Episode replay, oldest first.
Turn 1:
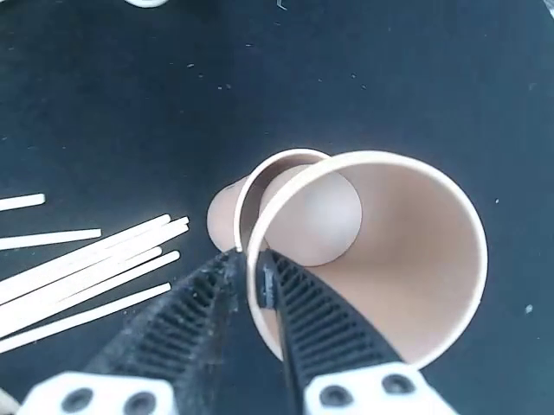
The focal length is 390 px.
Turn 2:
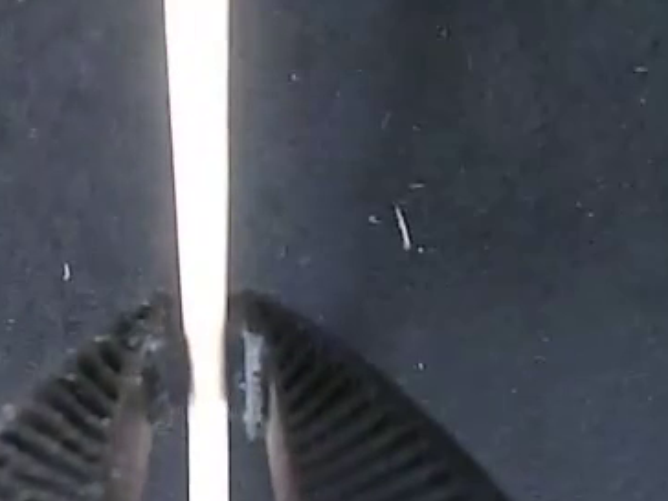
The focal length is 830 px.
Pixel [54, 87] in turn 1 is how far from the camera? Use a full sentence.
Along the camera's viewing axis, pixel [54, 87] in turn 1 is 21.9 cm out.
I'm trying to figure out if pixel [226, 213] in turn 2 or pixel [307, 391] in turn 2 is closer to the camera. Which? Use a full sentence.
Of pixel [226, 213] in turn 2 and pixel [307, 391] in turn 2, the lower depth value goes to pixel [307, 391] in turn 2.
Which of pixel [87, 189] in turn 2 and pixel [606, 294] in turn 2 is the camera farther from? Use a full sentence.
Between pixel [87, 189] in turn 2 and pixel [606, 294] in turn 2, the greater distance from the camera belongs to pixel [606, 294] in turn 2.
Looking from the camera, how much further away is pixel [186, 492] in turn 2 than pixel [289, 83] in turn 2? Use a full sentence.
The offset in depth of pixel [186, 492] in turn 2 relative to pixel [289, 83] in turn 2 is 3.8 cm.
